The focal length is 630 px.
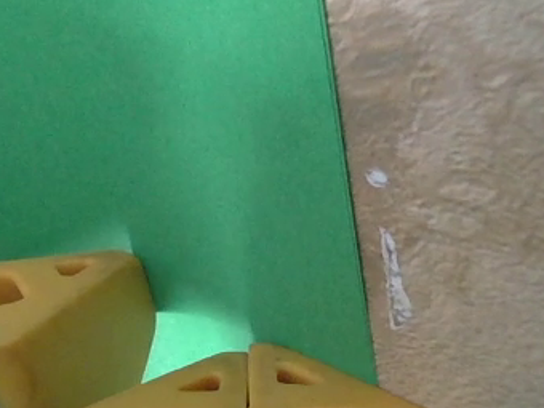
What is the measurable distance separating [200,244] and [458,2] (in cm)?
5.3

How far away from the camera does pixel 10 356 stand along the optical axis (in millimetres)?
73

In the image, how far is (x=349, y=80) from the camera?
60 mm

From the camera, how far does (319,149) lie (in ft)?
0.217

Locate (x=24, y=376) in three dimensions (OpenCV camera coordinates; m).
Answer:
(-0.029, 0.020, 0.075)

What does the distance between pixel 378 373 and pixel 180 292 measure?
0.036m

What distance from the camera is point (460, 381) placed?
0.219ft

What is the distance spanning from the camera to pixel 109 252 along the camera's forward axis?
10.3cm

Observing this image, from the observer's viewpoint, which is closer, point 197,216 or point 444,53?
point 444,53

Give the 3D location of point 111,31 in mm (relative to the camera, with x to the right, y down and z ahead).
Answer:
(-21, -23, 80)

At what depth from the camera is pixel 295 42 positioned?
0.203ft

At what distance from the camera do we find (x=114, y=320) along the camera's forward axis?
0.308ft

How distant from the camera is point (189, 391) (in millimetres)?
79

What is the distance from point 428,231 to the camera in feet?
0.201

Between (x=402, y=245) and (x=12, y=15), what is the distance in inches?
2.53

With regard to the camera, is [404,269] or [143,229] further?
[143,229]

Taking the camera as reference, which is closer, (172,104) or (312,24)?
(312,24)

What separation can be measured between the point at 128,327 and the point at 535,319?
6.2cm

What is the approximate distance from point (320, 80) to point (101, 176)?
48mm

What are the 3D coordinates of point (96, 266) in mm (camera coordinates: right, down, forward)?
(-27, 10, 97)
